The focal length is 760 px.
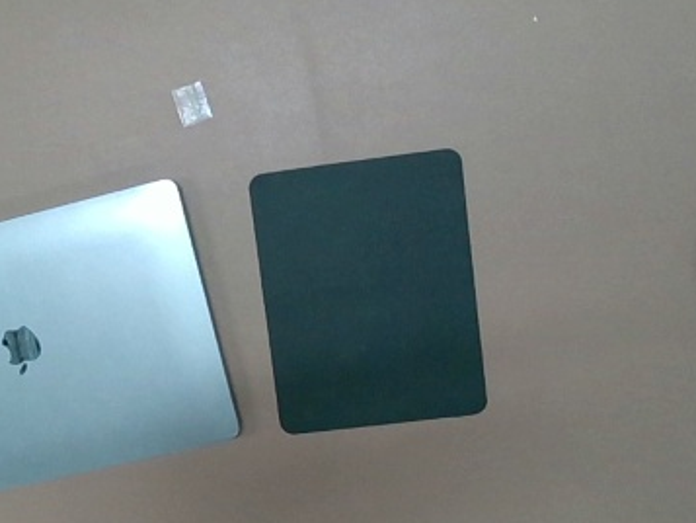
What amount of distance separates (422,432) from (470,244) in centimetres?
15.2

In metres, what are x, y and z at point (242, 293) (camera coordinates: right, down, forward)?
(-0.084, 0.025, 0.590)

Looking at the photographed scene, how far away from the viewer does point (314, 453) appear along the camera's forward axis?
0.604 metres

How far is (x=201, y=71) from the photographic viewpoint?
0.575 metres

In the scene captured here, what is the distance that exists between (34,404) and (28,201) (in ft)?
0.533

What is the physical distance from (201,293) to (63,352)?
120mm

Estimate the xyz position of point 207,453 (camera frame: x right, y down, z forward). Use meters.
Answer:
(-0.114, 0.155, 0.599)

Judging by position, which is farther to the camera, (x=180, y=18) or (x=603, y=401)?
(x=603, y=401)

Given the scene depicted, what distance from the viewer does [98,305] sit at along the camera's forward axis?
572 millimetres

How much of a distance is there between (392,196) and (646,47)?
0.707 feet

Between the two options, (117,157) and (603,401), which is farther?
(603,401)

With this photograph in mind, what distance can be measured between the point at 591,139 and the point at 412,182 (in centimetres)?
13.7

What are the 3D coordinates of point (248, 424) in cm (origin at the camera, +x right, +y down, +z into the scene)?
(-8.0, 13.0, 59.9)

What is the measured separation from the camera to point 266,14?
1.883 ft

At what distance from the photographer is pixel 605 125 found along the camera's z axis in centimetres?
59.5

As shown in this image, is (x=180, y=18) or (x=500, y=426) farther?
(x=500, y=426)

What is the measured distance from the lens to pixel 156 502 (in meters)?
0.600

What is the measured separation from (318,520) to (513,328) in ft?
0.712

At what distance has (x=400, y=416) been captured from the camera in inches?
23.83

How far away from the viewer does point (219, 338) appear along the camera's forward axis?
1.926 feet

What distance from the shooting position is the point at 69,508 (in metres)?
0.596
